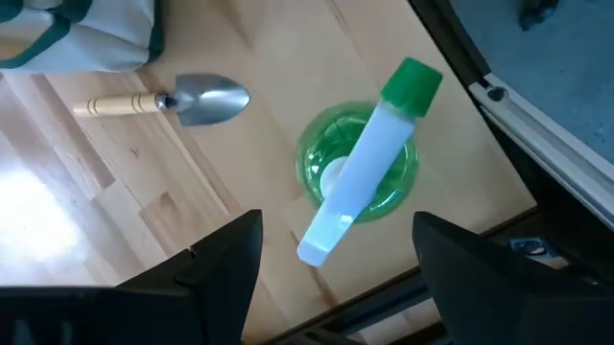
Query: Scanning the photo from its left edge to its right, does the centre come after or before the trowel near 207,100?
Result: after
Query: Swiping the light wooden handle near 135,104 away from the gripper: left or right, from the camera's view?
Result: left
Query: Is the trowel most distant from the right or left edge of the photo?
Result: right
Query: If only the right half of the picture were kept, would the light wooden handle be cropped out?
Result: yes
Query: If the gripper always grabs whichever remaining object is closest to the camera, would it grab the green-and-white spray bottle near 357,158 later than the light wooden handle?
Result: no
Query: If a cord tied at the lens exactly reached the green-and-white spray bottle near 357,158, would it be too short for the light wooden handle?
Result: yes
